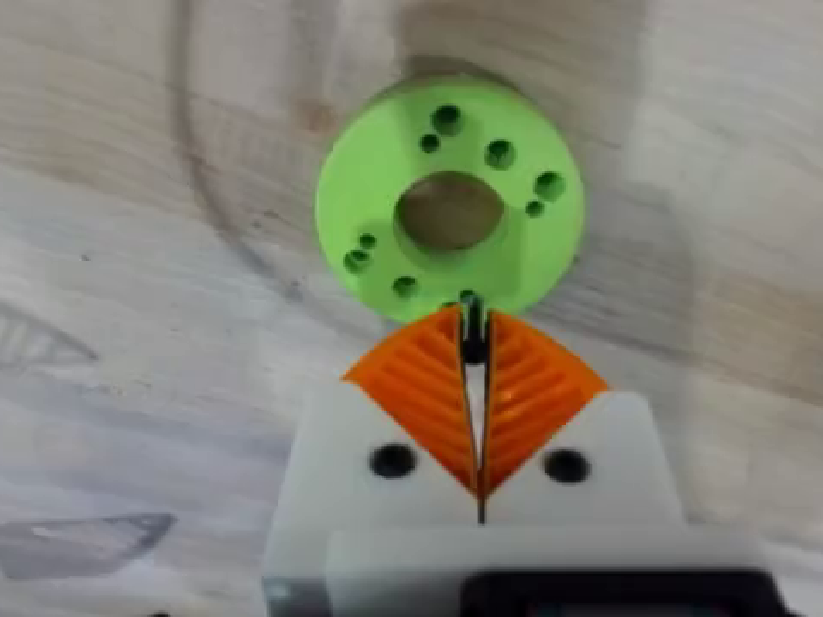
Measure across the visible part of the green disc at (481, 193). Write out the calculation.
Actual span: about 8.7 cm
Endpoints: (314, 207), (584, 186)
Span in pixels = sqrt((584 - 314)^2 + (207 - 186)^2) = 271 px
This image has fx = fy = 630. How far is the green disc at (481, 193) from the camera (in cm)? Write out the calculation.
Distance = focal length * actual span / span in pixels = 630 * 8.7 / 271 = 20.2 cm
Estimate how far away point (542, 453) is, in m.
0.15
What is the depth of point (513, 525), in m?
0.13
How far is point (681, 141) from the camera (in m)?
0.21
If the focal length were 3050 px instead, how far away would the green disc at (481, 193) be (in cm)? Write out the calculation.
Distance = focal length * actual span / span in pixels = 3050 * 8.7 / 271 = 97.9 cm
